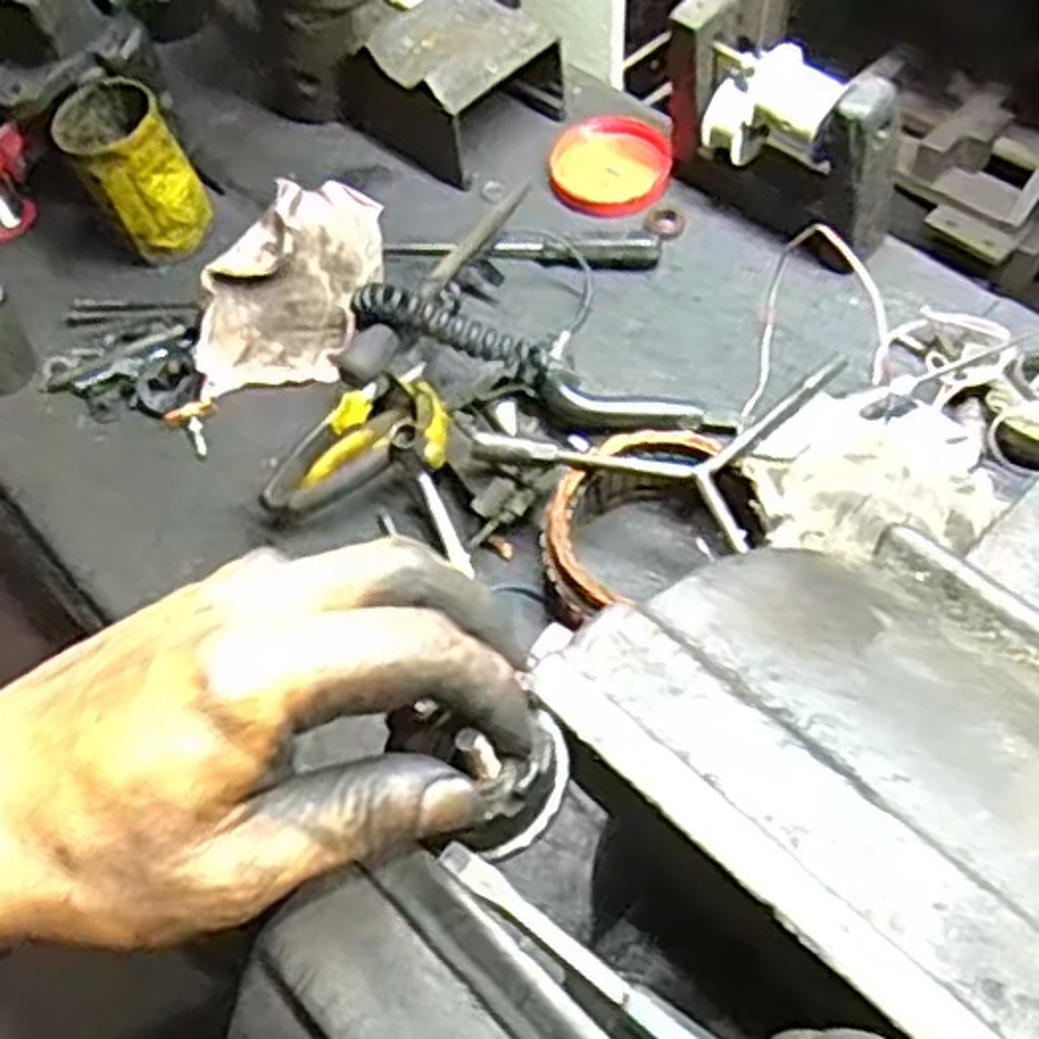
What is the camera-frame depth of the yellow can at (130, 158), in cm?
81.7
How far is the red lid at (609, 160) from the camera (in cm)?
83.9
